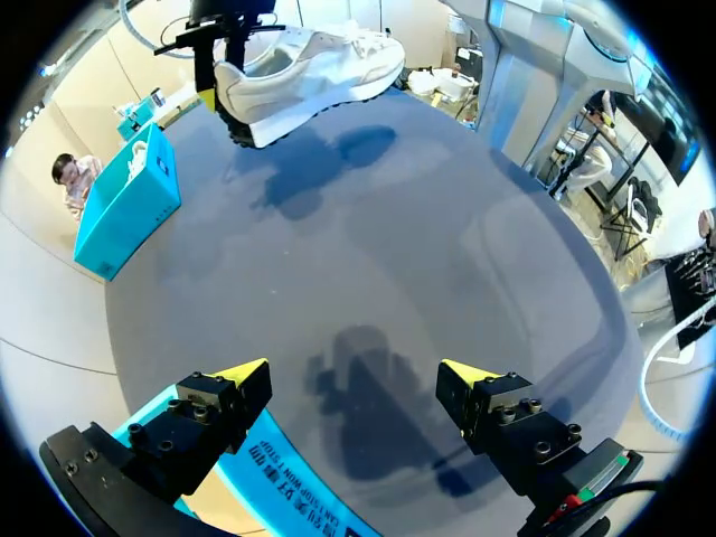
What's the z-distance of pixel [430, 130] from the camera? 17 in
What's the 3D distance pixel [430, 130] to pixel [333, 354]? 19 in
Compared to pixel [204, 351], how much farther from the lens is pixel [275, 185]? 4 in
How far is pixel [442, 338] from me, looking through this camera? 11 in
